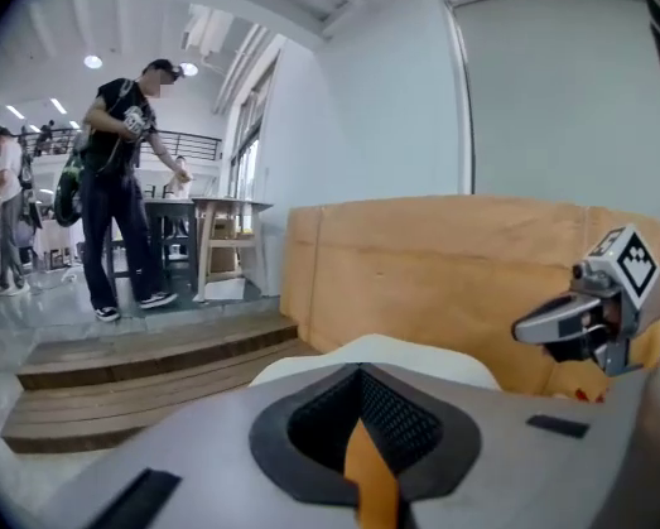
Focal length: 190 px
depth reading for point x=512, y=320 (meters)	0.4
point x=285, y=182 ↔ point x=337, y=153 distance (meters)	0.7
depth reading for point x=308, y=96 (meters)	1.4
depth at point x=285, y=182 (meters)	1.7
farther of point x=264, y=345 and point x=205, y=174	point x=205, y=174
